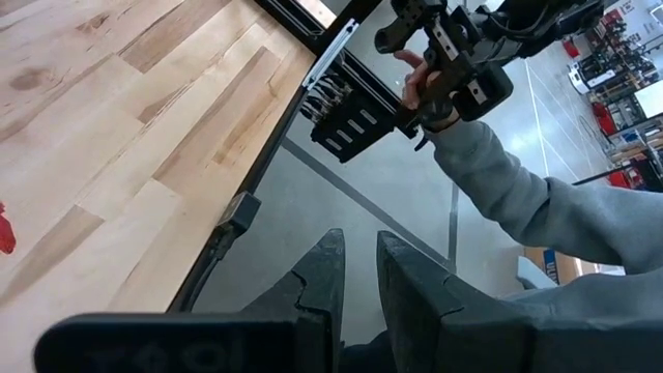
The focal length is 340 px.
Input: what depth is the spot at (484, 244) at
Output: 8.4 ft
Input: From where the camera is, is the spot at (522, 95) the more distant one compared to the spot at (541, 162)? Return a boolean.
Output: true
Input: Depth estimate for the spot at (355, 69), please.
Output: 2.4 ft
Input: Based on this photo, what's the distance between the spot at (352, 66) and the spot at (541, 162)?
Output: 13.1 ft
